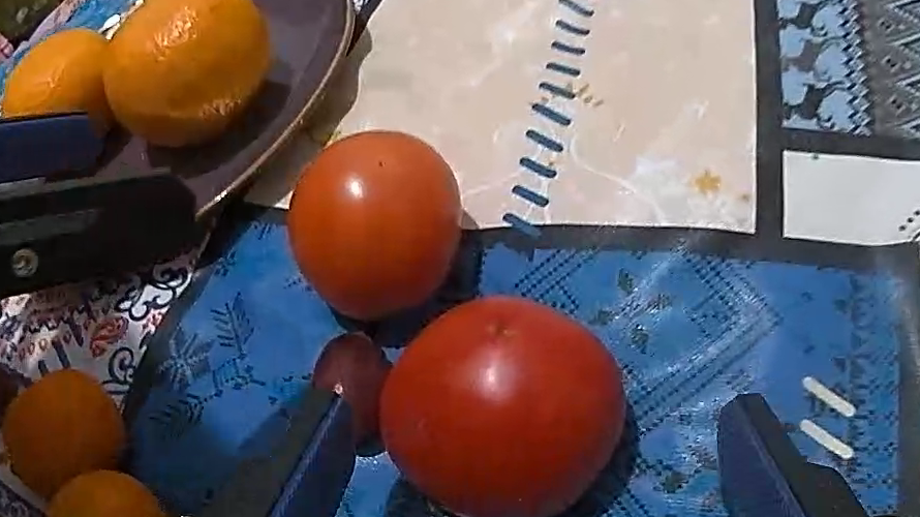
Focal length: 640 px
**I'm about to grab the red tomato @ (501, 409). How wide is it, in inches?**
1.8

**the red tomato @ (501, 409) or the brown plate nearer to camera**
red tomato

